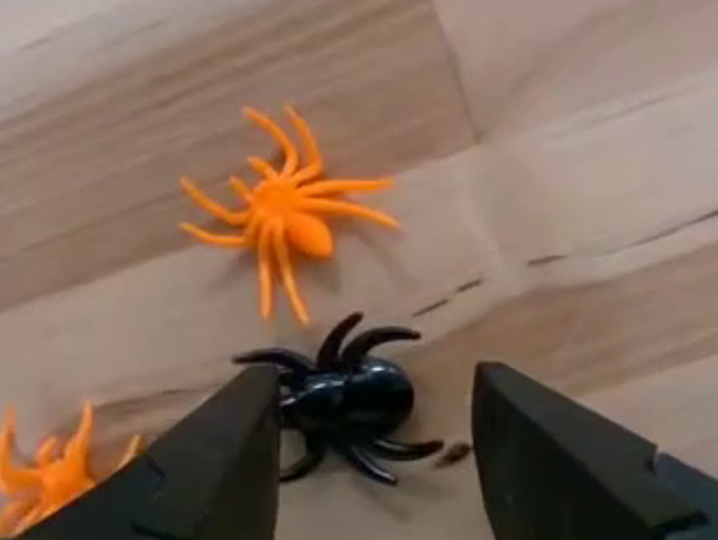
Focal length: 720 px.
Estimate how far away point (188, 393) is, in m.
0.121
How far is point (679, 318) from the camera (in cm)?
10.9
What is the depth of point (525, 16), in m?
0.112
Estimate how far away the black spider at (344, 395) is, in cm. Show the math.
Physical size ≈ 2.4 cm
Opposite edges: (324, 341), (375, 479)
Size in the image = √((375 − 324)² + (479 − 341)²) = 147 px
Depth = focal length × physical size / size in the image = 720 × 2.4 / 147 = 11.8 cm
